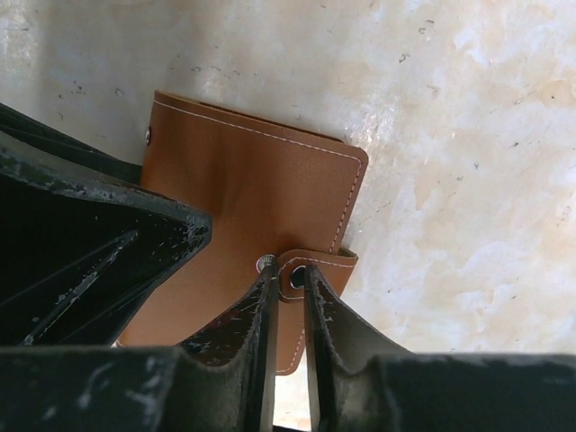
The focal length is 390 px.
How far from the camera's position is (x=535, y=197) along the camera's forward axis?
0.167 meters

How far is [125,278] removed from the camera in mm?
107

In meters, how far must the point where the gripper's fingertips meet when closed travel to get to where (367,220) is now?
0.041

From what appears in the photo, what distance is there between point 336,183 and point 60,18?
0.109 meters

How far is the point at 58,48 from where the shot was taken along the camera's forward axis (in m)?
0.136

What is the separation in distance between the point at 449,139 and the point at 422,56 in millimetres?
35

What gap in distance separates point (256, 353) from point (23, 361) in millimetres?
45

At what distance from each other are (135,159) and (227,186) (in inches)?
1.56

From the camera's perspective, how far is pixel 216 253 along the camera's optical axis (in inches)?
5.89

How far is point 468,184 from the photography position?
0.535ft

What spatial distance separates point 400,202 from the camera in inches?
6.44

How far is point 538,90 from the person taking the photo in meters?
0.152

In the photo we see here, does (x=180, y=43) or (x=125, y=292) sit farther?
(x=180, y=43)

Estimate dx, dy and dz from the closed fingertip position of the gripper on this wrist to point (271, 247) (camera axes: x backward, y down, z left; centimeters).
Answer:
(-0.1, -1.0, 0.8)

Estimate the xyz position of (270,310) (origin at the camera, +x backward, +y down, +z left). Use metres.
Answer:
(-0.100, 0.024, 0.004)

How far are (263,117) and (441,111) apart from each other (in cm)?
7.0

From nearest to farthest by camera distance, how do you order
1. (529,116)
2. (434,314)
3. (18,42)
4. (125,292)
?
(125,292) → (18,42) → (529,116) → (434,314)

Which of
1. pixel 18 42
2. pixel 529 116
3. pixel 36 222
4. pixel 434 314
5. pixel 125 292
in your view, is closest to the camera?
pixel 36 222

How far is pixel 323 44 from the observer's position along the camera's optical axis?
0.463 ft

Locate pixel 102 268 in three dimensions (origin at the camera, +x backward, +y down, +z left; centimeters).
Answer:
(-9.5, 1.3, 4.5)

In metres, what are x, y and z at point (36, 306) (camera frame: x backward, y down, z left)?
(-0.080, 0.018, 0.051)

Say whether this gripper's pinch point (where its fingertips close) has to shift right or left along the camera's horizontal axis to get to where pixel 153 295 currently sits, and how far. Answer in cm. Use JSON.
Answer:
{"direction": "left", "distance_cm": 5.4}

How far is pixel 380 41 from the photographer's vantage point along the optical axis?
0.142m

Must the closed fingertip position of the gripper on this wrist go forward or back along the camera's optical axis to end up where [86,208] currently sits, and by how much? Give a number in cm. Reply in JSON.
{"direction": "back", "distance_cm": 6.7}

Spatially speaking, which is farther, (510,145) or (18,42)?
(510,145)

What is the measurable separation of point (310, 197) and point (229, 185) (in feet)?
0.098
